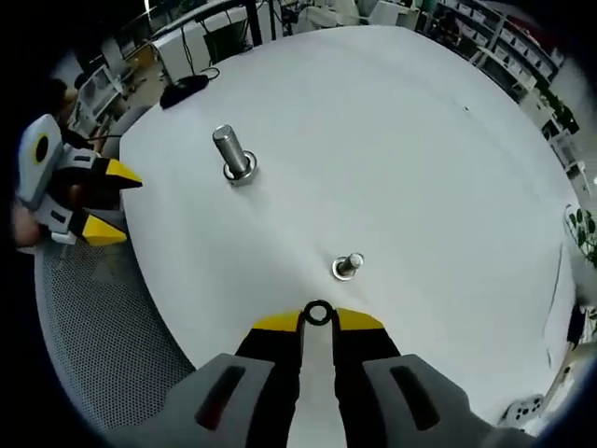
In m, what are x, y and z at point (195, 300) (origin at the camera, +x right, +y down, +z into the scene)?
(-0.114, 0.076, 0.161)

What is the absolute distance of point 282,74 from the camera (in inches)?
10.93

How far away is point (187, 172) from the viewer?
21.1 cm

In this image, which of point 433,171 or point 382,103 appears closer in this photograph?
point 433,171

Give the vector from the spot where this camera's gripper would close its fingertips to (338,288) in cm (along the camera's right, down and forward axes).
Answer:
(1.3, 0.2, 3.7)

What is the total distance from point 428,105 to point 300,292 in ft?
1.16

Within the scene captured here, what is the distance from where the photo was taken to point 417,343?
0.14 m

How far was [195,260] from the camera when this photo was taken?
17.4 cm

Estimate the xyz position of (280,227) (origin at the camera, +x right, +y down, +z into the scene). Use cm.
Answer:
(-2.8, 0.3, 18.4)

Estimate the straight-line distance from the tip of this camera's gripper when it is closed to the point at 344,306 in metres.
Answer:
0.04

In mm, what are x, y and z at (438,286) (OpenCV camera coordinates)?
(130, 63, 160)

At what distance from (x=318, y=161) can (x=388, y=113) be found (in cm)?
14.1

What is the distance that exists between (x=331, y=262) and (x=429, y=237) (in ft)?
0.35

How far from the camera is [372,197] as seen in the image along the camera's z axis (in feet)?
0.63

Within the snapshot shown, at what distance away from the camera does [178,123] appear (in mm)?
249

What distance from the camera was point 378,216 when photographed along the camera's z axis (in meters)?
0.19

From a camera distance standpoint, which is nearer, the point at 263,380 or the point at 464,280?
the point at 263,380

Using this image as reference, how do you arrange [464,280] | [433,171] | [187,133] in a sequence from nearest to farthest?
1. [464,280]
2. [433,171]
3. [187,133]

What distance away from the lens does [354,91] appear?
25.5 cm

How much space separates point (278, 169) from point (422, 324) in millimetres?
218

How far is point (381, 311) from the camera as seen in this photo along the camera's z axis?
15.6 centimetres

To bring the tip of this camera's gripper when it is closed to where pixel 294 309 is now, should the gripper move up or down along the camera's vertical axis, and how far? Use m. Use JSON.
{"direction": "down", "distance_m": 0.019}

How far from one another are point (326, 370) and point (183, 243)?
191 mm

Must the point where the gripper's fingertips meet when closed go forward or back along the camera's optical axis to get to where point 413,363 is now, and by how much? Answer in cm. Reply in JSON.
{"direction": "back", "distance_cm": 7.7}

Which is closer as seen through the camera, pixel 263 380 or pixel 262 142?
pixel 263 380

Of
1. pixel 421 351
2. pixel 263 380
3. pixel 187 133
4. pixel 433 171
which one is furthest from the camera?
pixel 187 133

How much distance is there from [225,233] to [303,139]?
13.9 cm
